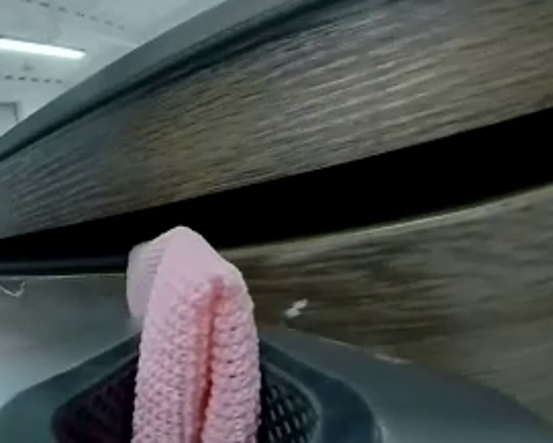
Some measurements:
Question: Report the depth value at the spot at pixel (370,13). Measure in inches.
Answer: Approx. 3.3 inches

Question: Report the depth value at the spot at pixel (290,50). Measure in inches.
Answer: Approx. 3.6 inches

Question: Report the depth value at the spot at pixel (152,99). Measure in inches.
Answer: Approx. 4.2 inches

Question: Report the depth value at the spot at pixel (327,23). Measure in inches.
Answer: Approx. 3.5 inches

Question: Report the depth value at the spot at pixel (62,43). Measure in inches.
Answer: Approx. 111.1 inches

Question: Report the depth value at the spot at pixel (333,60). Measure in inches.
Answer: Approx. 3.6 inches

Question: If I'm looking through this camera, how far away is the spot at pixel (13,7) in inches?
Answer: Approx. 71.5 inches

